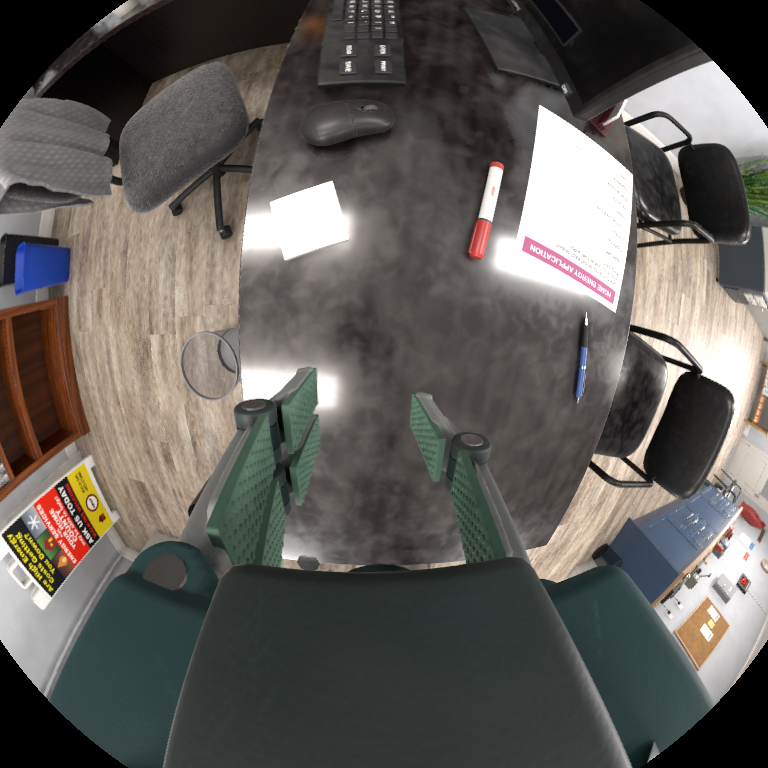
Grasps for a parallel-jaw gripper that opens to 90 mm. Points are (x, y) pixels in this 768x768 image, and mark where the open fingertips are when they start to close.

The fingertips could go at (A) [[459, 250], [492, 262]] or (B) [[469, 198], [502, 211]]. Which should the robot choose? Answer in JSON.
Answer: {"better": "B", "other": "off_balance"}

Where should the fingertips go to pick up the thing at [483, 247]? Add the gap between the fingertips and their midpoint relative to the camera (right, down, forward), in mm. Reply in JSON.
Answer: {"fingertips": [[471, 203], [498, 215]], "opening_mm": 38, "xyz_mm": [122, -210, 274]}

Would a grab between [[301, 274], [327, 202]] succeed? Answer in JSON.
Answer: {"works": false, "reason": "finger_hits_object"}

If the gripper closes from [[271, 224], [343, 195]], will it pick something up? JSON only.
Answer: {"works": true}

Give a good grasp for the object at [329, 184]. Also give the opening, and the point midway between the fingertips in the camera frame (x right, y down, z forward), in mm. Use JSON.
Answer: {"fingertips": [[273, 234], [347, 209]], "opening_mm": 90, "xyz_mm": [-85, -185, 271]}

